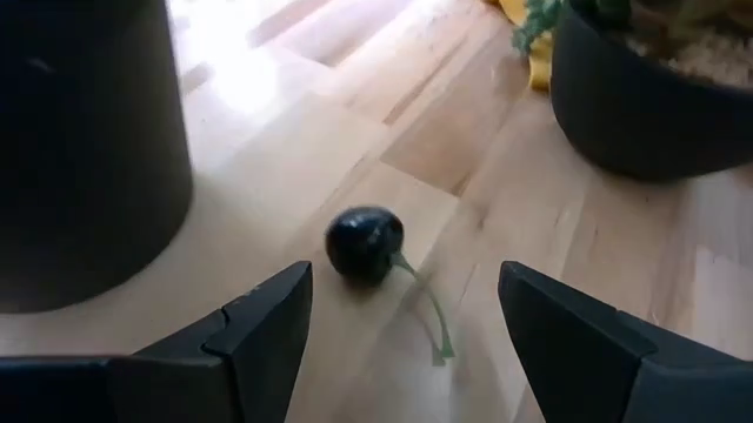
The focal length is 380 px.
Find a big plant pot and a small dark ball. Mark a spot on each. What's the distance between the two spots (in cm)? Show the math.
Big plant pot: pixel (660, 125), depth ≈ 13.3 cm
Small dark ball: pixel (365, 233), depth ≈ 11.7 cm
Gap across the image ≈ 11.0 cm
Depth gap = 13.3 − 11.7 = 1.6 cm
Distance = √(gap across the image² + depth gap²) = √(11.0² + 1.6²) = 11.1 cm
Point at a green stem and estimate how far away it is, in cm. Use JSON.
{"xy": [398, 259], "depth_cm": 12.8}
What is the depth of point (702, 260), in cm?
14.3
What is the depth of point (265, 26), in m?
0.218
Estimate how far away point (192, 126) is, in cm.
16.5
